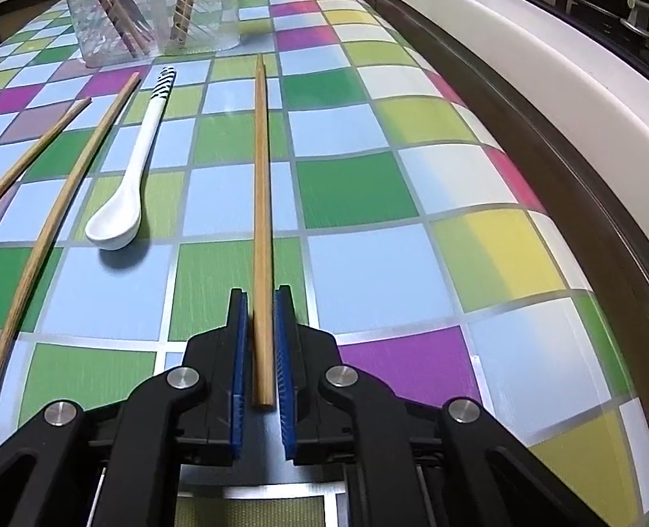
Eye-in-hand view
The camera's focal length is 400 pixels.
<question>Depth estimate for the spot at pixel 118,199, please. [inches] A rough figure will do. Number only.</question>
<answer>6</answer>
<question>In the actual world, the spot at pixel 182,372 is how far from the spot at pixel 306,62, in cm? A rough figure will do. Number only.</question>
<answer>25</answer>
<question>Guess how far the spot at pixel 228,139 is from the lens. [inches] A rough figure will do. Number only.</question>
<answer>8</answer>
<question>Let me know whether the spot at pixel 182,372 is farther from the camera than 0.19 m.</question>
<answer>No</answer>
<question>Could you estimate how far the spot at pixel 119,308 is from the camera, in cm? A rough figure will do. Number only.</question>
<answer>13</answer>
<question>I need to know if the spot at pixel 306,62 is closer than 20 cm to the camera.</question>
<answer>No</answer>
